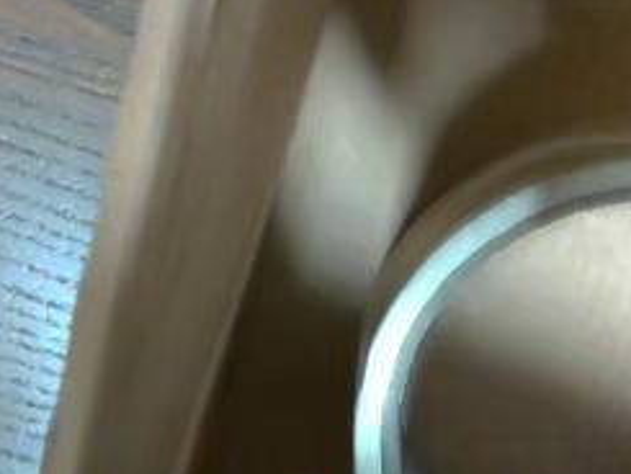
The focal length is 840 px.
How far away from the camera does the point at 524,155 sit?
0.474 ft

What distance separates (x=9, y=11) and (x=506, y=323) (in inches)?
4.02

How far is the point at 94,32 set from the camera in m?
0.144

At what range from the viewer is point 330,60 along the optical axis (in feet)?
0.470

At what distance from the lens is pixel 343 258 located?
0.503 ft

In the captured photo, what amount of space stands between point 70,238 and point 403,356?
0.210ft

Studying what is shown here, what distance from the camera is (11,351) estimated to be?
162mm

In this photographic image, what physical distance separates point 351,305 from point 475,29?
0.178ft

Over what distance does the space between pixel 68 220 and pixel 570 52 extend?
9.3 cm

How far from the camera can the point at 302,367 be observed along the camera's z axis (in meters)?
0.159

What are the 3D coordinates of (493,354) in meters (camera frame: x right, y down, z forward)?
(0.034, 0.022, 0.157)

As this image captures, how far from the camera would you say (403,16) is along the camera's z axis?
140 mm

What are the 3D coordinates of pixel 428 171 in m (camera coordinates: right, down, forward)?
(0.020, -0.012, 0.147)

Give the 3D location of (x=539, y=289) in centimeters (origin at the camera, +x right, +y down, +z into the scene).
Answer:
(4.2, 1.0, 15.3)

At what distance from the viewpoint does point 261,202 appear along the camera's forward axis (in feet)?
0.485

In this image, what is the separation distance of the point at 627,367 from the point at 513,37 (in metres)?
0.067

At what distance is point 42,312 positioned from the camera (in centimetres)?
15.9

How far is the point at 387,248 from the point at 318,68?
3.5 centimetres
